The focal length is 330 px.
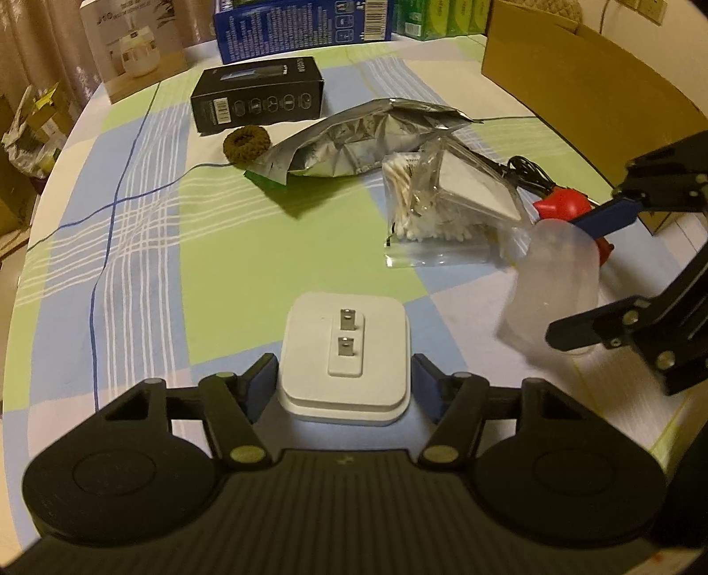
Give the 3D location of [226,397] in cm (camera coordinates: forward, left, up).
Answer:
(8.6, 3.4, -3.3)

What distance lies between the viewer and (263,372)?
0.408 ft

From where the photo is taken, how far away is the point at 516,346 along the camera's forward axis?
7.04 inches

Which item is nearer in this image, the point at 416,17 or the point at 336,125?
the point at 336,125

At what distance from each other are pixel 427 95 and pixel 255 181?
23.6 cm

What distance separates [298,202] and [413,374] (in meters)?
0.156

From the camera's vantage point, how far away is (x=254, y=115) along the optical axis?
0.933ft

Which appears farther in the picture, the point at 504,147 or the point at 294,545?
the point at 504,147

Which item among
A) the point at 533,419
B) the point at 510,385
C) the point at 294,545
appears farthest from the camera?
the point at 510,385

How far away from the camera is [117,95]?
0.350 m

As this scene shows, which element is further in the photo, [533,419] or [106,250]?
[106,250]

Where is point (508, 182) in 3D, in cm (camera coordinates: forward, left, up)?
(21.8, -12.1, 7.4)

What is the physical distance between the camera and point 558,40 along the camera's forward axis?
23.9cm

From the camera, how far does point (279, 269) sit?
0.208 metres

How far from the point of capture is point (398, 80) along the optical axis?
0.358 metres

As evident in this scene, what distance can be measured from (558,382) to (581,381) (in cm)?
2.0

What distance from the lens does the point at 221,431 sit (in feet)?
0.224

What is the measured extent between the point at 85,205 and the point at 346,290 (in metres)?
0.272

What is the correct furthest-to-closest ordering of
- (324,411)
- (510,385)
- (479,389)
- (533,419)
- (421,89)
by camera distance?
(421,89)
(510,385)
(324,411)
(479,389)
(533,419)

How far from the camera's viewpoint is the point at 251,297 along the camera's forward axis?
19.6 cm

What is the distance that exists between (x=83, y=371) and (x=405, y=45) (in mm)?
589

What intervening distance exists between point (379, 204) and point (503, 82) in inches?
12.55

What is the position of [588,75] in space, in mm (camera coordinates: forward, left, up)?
(230, -260, 221)
